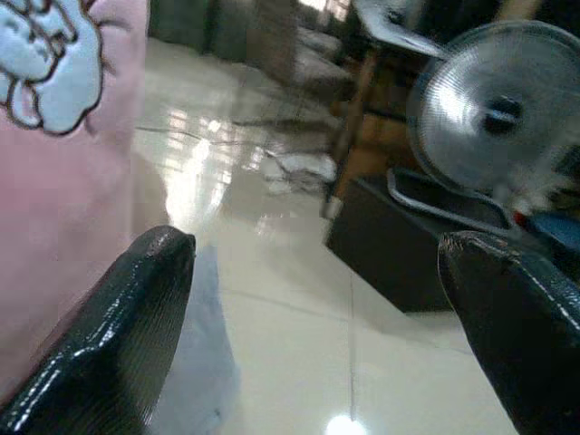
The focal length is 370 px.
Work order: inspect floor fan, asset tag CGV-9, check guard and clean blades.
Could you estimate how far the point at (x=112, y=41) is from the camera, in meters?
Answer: I'd estimate 0.200 metres.
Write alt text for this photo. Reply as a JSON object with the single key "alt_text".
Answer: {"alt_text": "A blurry indoor view of a shiny pale tiled floor, with a pink item at the left, a round fan at the upper right and two dark gripper fingers in front."}
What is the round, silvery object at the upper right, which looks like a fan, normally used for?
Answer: Moving air to cool people
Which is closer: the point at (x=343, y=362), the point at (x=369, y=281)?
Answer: Should be the point at (x=343, y=362).
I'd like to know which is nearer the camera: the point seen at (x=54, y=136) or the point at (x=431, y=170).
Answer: Pretty sure it's the point seen at (x=54, y=136).
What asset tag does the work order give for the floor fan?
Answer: CGV-9
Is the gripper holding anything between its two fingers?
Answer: No, nothing is visible between them
